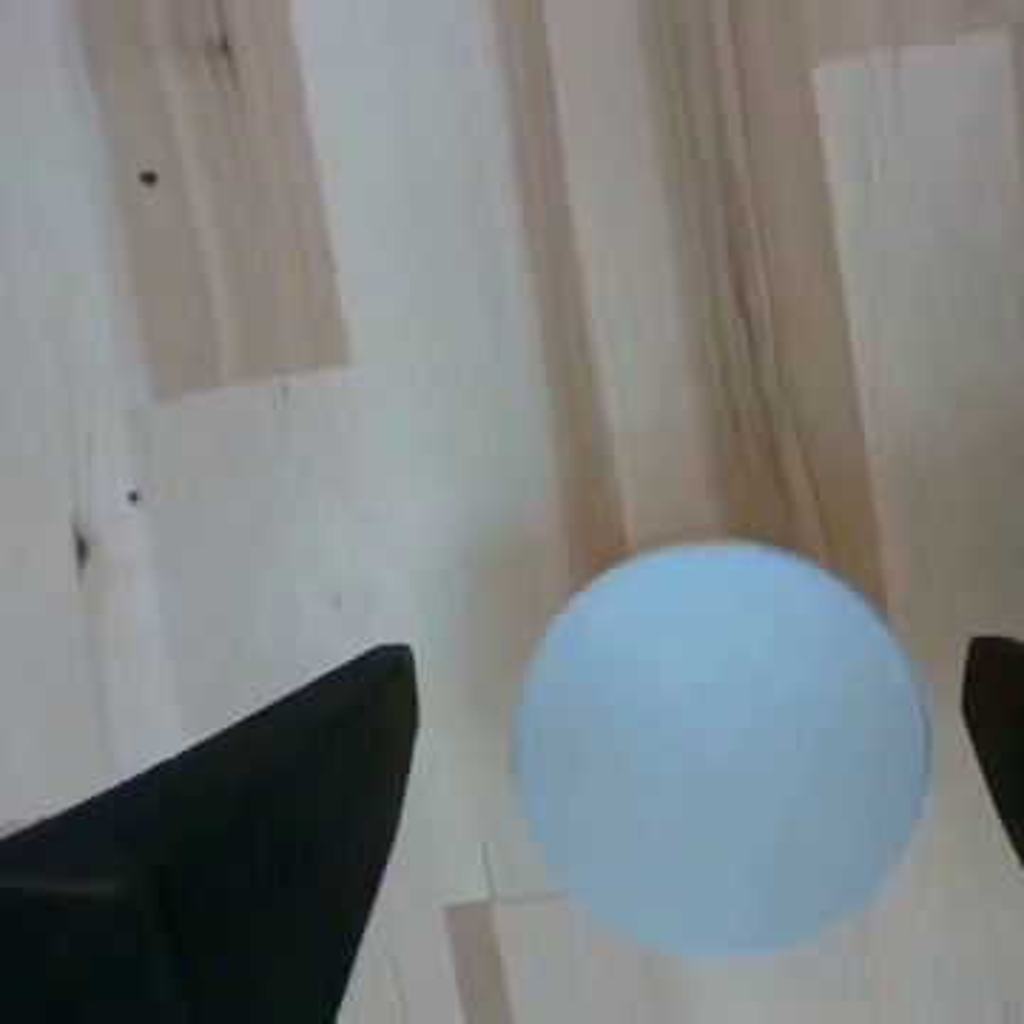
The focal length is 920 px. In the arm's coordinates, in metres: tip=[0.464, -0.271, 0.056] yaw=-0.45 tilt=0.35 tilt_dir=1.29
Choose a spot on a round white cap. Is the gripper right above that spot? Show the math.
Round white cap: pixel (721, 746)
Going straight down, the gripper lands at: (685, 682)
Gap right in the image ≈ 0.003 m
Gap up in the image ≈ -0.003 m
Image right, in the arm's axes = (cos(yaw), sin(yaw)) = (cos(-0.45), sin(-0.45)) = (0.900, -0.435)
Image up, in the arm's axes = (-sin(yaw), cos(yaw)) = (0.435, 0.900)
Move = gap right * image right + gap up * image up = 0.003 * (0.900, -0.435) + (-0.003) * (0.435, 0.900) = (0.001, -0.004) m
New position = tip + move = (0.464, -0.271) + (0.001, -0.004) = (0.465, -0.275) m
Distance to move = sqrt(0.001^2 + (-0.004)^2) = 0.004 m
Lined up (within 0.02 m)? 0.004 < 0.02, so yes
